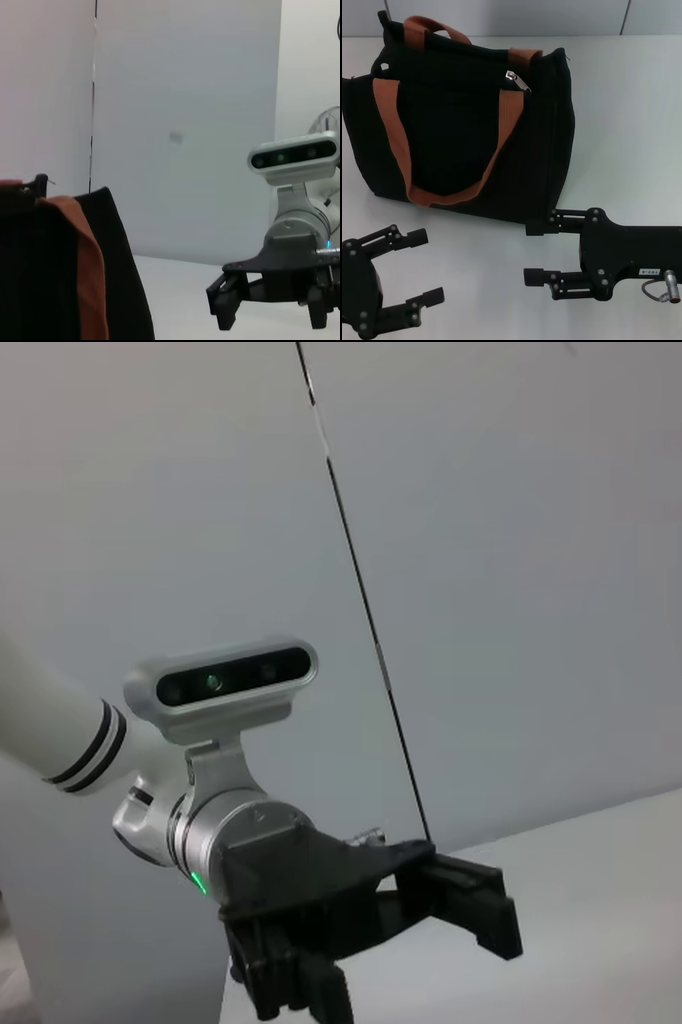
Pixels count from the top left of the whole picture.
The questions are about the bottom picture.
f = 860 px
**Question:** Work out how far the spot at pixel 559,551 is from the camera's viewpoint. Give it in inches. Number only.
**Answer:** 31.2

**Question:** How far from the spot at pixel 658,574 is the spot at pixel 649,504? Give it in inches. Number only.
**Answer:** 2.5

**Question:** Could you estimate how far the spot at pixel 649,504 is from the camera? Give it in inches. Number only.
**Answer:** 31.0

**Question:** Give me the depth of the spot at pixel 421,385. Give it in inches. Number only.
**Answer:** 30.5

